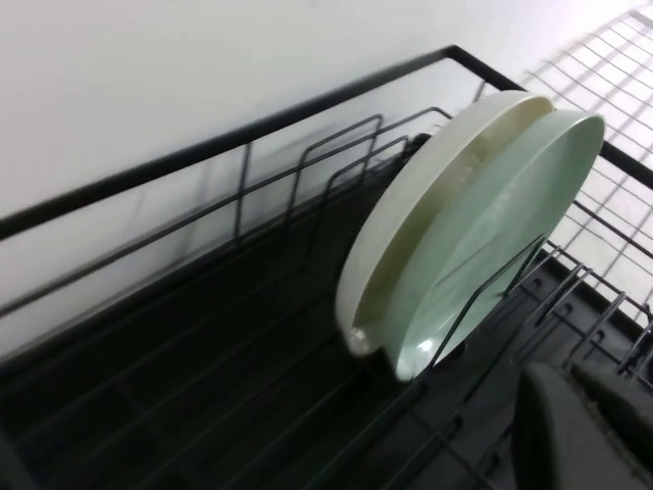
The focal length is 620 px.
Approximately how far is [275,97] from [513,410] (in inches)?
10.16

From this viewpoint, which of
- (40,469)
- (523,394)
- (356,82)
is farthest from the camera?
(356,82)

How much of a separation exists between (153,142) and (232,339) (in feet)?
0.463

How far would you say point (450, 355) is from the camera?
1.433ft

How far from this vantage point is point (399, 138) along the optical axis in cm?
54.2

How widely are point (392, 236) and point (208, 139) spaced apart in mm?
128

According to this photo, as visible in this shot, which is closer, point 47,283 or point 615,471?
point 615,471

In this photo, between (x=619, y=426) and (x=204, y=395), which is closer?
(x=619, y=426)

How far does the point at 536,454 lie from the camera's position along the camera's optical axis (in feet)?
0.334

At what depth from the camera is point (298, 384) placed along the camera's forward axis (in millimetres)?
393

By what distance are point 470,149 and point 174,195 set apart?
17.8 cm

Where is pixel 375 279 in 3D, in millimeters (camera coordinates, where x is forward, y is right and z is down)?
(320, 24, 15)

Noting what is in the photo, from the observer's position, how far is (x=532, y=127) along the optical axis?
0.301 m

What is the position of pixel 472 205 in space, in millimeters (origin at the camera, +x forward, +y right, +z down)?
(287, 66, -21)

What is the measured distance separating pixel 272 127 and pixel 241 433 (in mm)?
189

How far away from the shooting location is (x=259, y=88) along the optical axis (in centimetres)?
36.3

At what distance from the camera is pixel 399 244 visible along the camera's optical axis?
0.310 meters

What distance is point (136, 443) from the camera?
0.342 m

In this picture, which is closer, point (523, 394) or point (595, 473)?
point (595, 473)

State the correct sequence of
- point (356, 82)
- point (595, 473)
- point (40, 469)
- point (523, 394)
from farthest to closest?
point (356, 82) → point (40, 469) → point (523, 394) → point (595, 473)

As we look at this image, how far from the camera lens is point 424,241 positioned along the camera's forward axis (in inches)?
11.72

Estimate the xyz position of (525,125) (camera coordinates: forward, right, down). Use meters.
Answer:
(0.314, 0.099, -0.063)

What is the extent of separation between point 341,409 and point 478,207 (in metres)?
0.167
